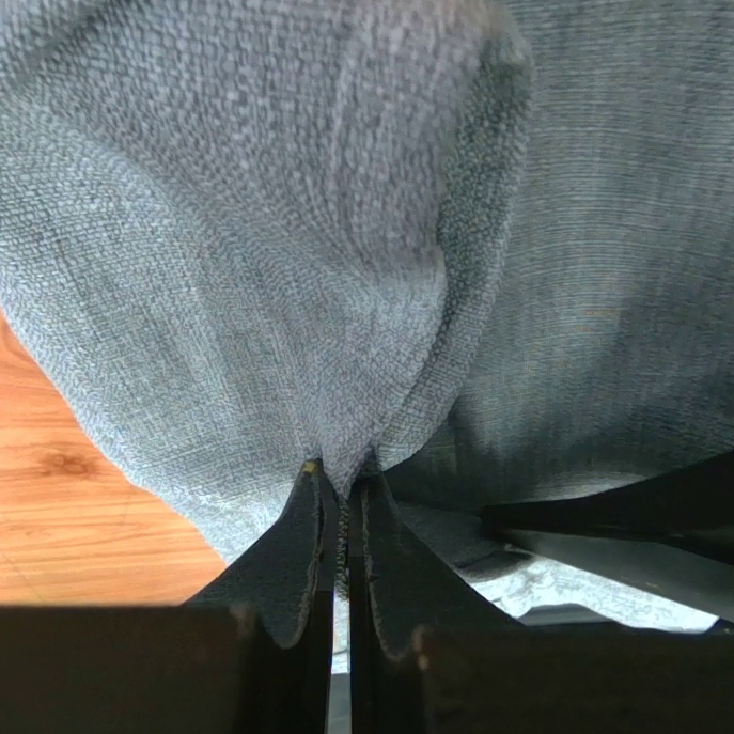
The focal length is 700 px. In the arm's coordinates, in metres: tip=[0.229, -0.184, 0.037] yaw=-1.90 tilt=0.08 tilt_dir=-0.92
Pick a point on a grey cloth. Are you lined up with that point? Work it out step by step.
Grey cloth: at (213, 174)
Going straight down, the gripper lands at: (341, 386)
Offset right in the picture ≈ -0.022 m
Offset up in the picture ≈ 0.063 m
Picture right, in the arm's axes = (cos(yaw), sin(yaw)) = (cos(-1.90), sin(-1.90)) = (-0.323, -0.946)
Picture up, in the arm's axes = (-sin(yaw), cos(yaw)) = (0.946, -0.323)
Move = offset right × picture right + offset up × picture up = -0.022 × (-0.323, -0.946) + 0.063 × (0.946, -0.323) = (0.067, 0.000) m
Goal = tip + move = (0.229, -0.184) + (0.067, 0.000) = (0.296, -0.184) m
Distance to move = √(0.067² + 0.000²) = 0.067 m
Lined up (within 0.02 m)? 0.067 ≥ 0.02, so no
